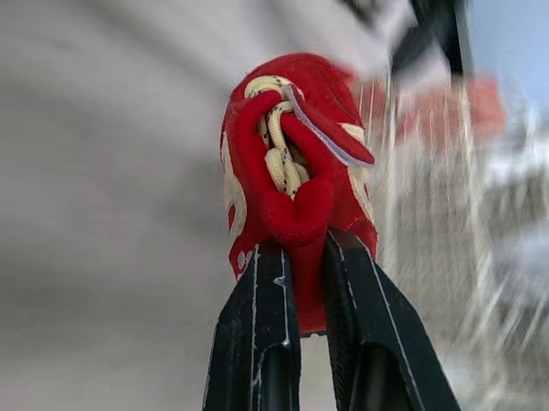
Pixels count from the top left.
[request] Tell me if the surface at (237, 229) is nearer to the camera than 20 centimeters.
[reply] Yes
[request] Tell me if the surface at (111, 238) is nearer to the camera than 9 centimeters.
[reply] No
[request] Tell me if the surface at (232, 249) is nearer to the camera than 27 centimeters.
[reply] Yes
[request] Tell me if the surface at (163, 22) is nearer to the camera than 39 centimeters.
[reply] Yes
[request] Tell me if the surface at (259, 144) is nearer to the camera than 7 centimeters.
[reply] No
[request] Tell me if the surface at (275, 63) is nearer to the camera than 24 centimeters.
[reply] Yes
